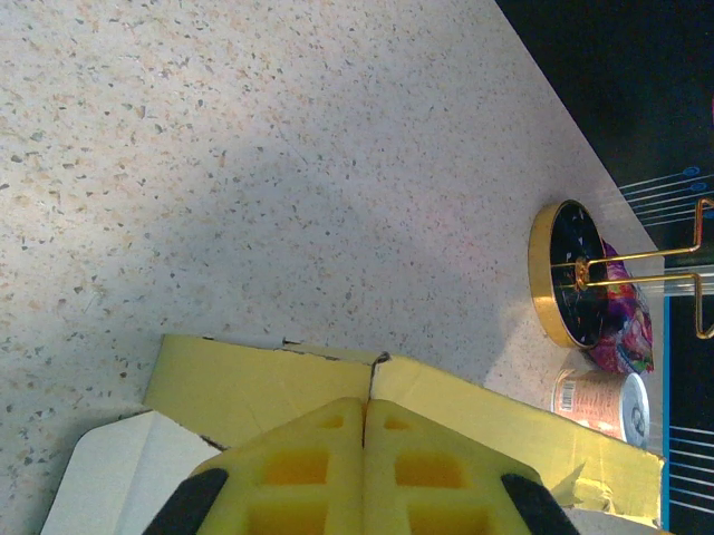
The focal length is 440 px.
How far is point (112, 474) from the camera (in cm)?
16.9
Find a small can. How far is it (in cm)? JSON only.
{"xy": [606, 401], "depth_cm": 38.3}
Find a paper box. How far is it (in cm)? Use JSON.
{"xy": [229, 392], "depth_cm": 13.7}
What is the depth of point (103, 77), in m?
0.181
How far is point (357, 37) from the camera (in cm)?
28.8
